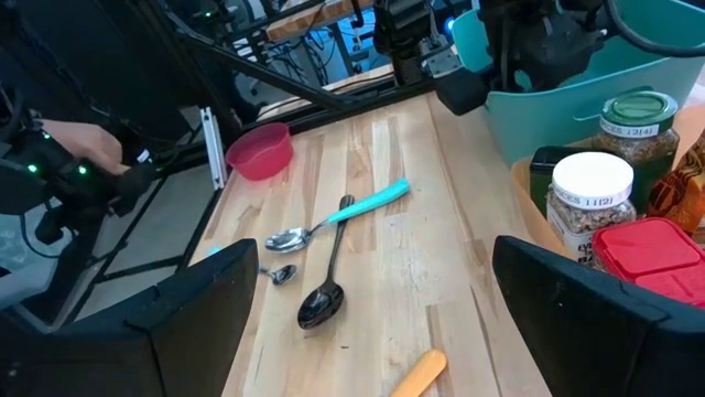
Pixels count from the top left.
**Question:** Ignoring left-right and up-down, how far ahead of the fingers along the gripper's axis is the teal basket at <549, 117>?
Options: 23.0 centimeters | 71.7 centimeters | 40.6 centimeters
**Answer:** 23.0 centimeters

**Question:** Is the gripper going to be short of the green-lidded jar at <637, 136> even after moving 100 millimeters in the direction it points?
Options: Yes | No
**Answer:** Yes

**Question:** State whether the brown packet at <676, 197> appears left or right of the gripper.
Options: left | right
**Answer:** right

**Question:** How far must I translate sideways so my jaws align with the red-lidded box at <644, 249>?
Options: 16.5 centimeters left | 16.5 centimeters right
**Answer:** 16.5 centimeters right

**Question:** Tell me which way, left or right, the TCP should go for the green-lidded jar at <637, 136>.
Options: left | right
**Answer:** right

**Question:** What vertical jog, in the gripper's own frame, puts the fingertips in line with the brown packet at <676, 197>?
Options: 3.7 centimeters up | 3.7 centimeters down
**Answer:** 3.7 centimeters down

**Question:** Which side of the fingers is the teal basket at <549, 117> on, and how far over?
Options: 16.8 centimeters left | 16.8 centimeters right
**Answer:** 16.8 centimeters right

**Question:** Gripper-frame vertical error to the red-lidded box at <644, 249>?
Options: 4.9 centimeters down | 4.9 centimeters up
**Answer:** 4.9 centimeters down

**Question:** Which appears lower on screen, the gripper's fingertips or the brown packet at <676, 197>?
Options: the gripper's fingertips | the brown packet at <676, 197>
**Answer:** the gripper's fingertips

